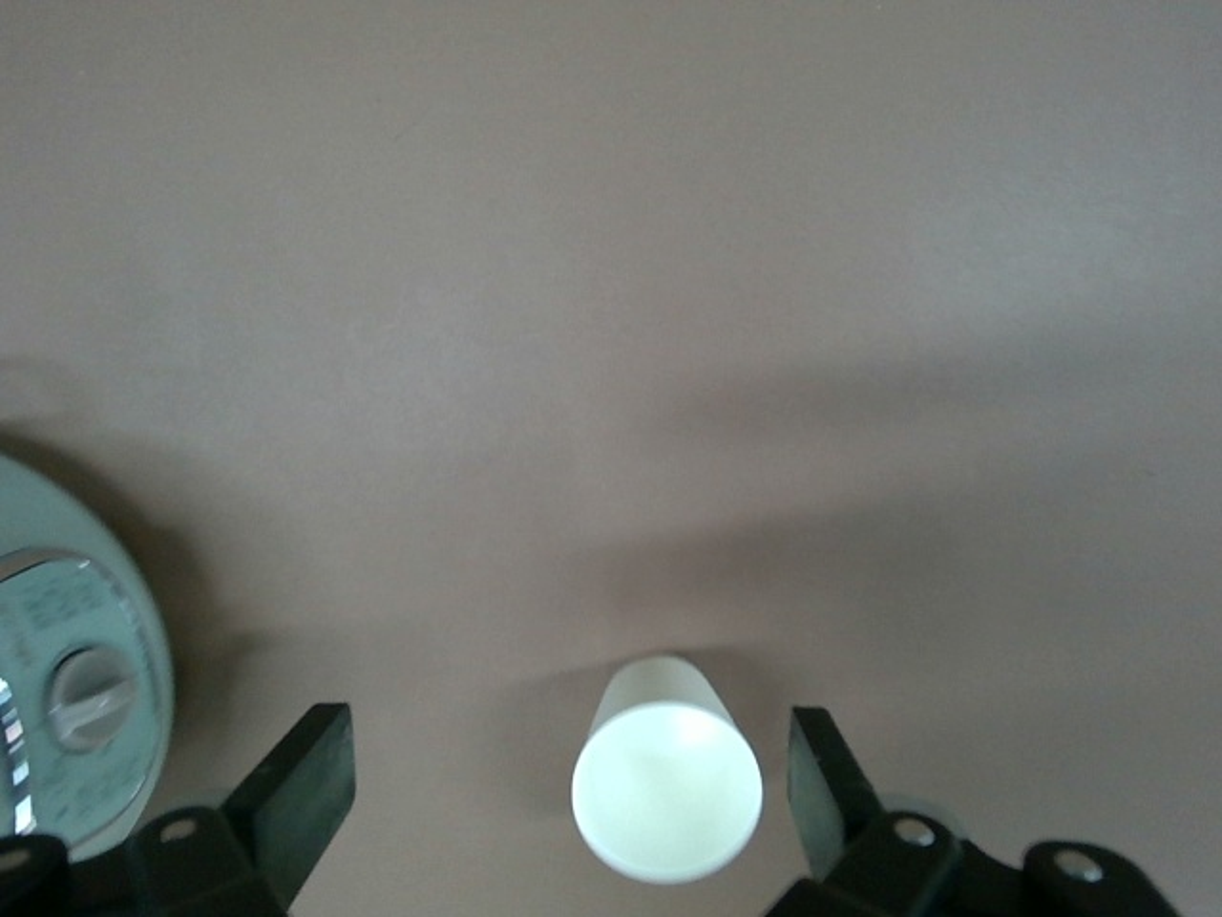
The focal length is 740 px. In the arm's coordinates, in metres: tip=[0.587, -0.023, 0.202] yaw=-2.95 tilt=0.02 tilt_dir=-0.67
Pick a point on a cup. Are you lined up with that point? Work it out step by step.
Cup: at (669, 791)
Going straight down, the gripper lands at: (602, 558)
Error right in the image ≈ 0.029 m
Error up in the image ≈ -0.080 m
Image right, in the arm's axes = (cos(yaw), sin(yaw)) = (cos(-2.95), sin(-2.95)) = (-0.982, -0.190)
Image up, in the arm's axes = (-sin(yaw), cos(yaw)) = (0.190, -0.982)
Move = error right × image right + error up × image up = 0.029 × (-0.982, -0.190) + (-0.080) × (0.190, -0.982) = (-0.044, 0.073) m
New position = tip + move = (0.587, -0.023) + (-0.044, 0.073) = (0.543, 0.050) m
Length of the move = √((-0.044)² + 0.073²) = 0.085 m
Lined up (within 0.02 m)? 0.085 ≥ 0.02, so no
